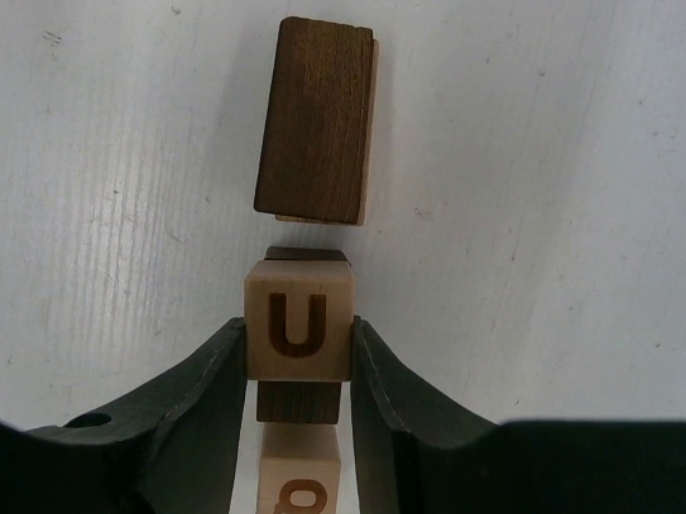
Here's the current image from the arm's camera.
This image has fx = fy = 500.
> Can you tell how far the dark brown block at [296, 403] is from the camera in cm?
It's roughly 17.4 cm from the lens.
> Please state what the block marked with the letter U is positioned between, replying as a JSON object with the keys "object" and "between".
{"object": "block marked with the letter U", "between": "the two black gripper fingers"}
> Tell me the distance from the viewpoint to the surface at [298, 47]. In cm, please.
That's 15.1 cm.
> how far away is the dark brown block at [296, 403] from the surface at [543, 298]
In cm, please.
It's about 11.2 cm.
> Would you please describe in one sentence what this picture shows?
The picture shows a black two-fingered gripper around a light wooden block bearing the letter U, with other light and dark wooden blocks nearby on a scuffed white surface.
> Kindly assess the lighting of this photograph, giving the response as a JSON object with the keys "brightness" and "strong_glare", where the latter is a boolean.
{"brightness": "dim", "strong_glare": false}
